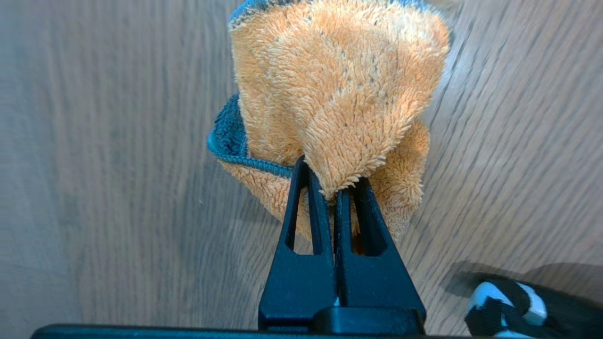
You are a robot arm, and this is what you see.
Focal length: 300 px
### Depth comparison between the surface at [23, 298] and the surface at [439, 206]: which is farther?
surface at [23, 298]

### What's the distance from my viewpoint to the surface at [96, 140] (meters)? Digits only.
0.215

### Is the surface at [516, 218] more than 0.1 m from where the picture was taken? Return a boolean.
true

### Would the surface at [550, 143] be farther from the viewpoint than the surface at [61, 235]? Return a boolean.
false

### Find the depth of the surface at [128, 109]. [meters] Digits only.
0.201

